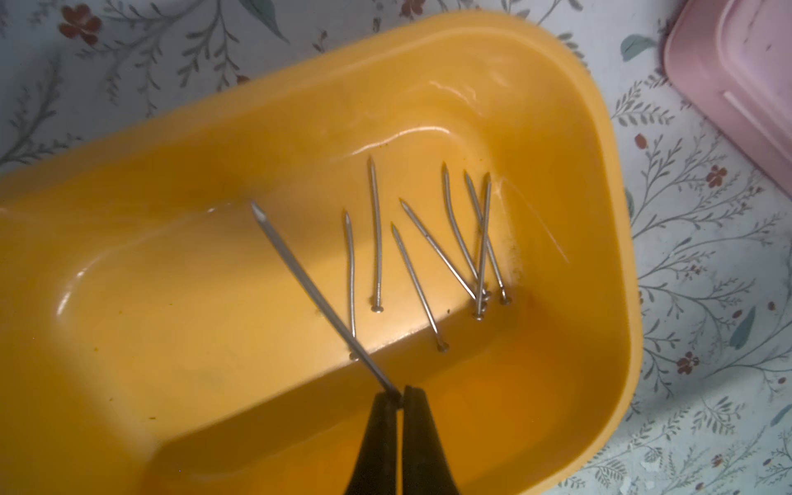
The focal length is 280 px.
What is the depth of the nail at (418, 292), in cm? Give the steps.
True size ≈ 7.2 cm
Endpoints: (392, 231), (444, 351)
Size in pixels = √((444 - 392)² + (351 - 231)²) = 131 px
Distance = focal length × true size / size in pixels = 280 × 7.2 / 131 = 15.4 cm
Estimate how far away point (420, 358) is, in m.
0.161
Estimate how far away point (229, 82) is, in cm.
12.3
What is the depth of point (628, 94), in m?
0.155
